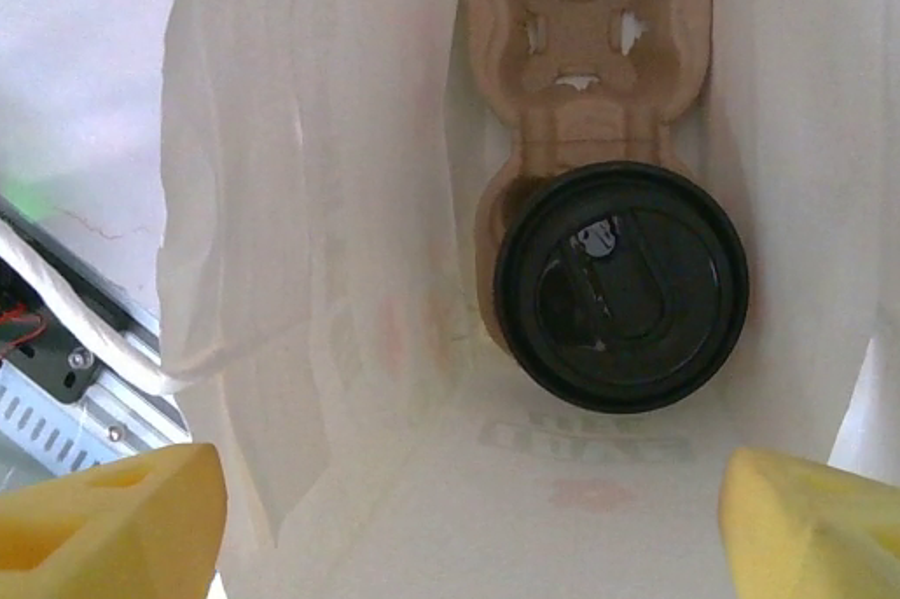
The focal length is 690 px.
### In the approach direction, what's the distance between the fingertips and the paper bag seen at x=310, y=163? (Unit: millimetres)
Looks like 95 millimetres.

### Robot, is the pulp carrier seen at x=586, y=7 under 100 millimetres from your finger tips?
No.

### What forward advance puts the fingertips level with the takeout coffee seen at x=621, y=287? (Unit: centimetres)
12.6 centimetres or so.

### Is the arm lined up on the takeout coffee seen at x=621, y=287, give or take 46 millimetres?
No.

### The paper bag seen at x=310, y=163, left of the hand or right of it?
From what I can see, left.

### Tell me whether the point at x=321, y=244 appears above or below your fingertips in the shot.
The point at x=321, y=244 appears above the fingertips in the shot.

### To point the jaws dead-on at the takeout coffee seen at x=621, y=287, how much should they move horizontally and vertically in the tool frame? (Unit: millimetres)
Move 49 millimetres to the right and 45 millimetres down.

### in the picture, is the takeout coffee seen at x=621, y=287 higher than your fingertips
Yes.

